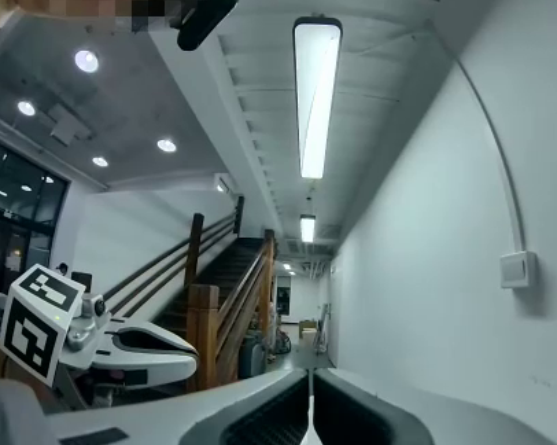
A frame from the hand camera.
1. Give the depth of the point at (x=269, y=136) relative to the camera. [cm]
Around 189.5 centimeters
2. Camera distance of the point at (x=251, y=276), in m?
Around 2.672 meters
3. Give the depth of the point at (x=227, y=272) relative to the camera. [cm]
Around 402.0 centimeters
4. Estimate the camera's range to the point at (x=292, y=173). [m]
Around 2.418 meters
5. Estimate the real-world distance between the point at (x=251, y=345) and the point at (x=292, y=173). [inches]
Around 89.0 inches
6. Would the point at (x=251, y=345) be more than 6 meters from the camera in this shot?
Nope
